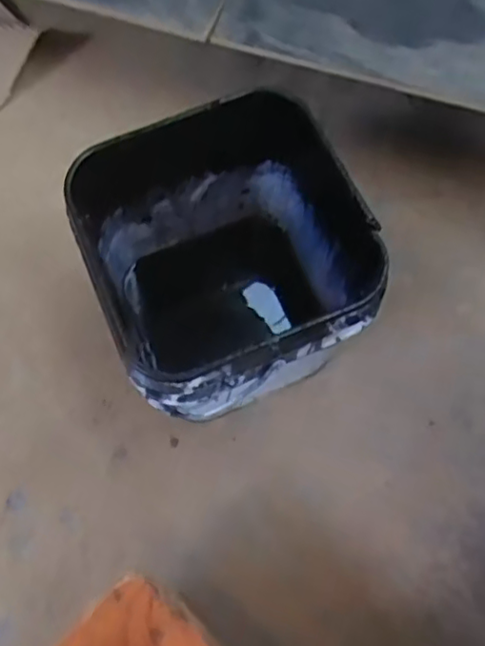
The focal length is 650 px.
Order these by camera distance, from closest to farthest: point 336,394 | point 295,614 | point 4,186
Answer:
point 295,614
point 336,394
point 4,186

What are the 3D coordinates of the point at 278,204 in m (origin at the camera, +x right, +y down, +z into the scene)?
(0.035, -0.114, 0.626)

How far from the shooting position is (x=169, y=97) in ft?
2.430

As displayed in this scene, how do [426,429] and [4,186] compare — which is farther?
[4,186]

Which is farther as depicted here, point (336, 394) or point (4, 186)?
point (4, 186)

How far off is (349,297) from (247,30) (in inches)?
11.15

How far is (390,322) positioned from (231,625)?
0.325m

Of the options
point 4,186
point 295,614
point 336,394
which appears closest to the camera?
point 295,614

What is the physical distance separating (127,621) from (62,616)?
133 mm

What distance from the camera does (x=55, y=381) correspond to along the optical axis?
0.626m

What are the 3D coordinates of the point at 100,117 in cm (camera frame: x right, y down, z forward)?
(-16.5, -23.9, 74.8)

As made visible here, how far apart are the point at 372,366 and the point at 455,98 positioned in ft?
0.864

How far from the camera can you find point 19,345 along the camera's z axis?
25.31 inches

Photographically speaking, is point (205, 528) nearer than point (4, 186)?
Yes

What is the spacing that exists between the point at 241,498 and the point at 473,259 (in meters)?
0.345

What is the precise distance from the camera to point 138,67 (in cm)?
73.1

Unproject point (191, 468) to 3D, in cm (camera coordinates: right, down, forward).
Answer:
(-4.7, 13.4, 59.3)

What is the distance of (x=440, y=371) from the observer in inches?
25.56

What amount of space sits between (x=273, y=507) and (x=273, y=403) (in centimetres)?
9.6

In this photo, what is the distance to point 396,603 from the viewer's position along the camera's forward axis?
57.0 cm

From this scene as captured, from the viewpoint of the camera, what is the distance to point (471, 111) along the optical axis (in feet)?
2.043

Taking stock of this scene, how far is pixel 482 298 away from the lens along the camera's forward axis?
2.209ft

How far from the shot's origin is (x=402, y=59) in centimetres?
62.4
